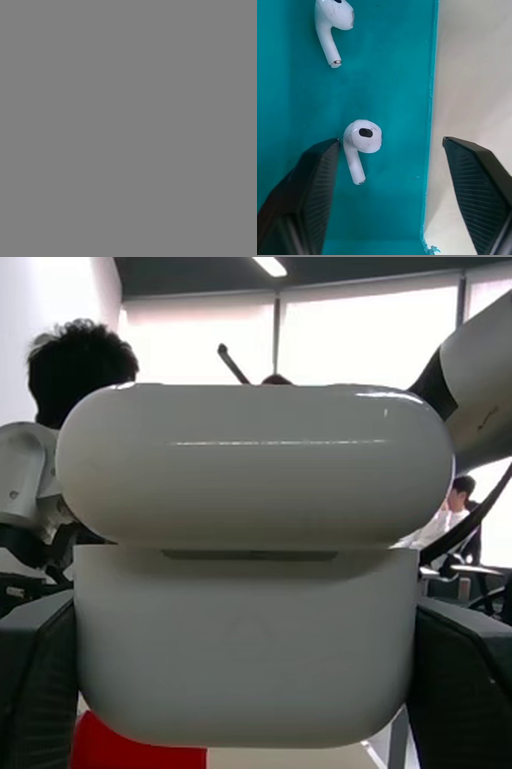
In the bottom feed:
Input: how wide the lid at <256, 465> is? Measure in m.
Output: 0.021 meters.
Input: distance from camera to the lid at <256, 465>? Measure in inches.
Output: 2.9 inches.
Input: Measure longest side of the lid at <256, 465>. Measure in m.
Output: 0.051 meters.
